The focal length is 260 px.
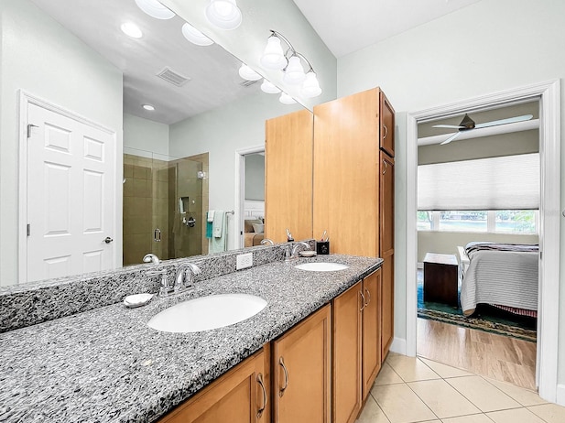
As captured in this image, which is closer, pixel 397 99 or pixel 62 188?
pixel 62 188

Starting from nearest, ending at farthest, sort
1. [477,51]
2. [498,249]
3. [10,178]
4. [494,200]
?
[10,178] < [477,51] < [498,249] < [494,200]

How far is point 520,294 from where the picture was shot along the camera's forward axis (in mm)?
2661

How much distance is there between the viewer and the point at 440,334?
8.11 ft

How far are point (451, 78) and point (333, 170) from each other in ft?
3.79

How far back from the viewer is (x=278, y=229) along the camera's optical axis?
1.86 m

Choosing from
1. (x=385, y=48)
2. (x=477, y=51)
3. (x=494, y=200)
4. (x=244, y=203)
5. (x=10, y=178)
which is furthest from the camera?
(x=494, y=200)

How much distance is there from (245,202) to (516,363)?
2.41 metres

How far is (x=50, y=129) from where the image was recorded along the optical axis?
750mm

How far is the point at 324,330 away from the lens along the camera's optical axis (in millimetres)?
1013

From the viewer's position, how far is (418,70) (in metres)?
2.15

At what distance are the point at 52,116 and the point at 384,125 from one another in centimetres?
190

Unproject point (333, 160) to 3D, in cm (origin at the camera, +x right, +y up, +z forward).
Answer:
(41, 40, 206)

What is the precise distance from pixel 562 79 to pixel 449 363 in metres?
2.12

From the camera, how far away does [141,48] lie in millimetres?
1014

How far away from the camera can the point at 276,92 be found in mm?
1801

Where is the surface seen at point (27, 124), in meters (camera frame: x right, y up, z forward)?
(-0.69, 0.24, 0.71)

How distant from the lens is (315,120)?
2.19m

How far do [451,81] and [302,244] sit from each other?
5.65 ft

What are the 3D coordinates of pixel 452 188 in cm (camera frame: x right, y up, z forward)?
(337, 46, 509)

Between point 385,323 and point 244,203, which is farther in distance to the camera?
point 385,323

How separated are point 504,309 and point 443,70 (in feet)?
8.48

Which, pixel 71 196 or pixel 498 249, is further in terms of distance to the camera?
pixel 498 249
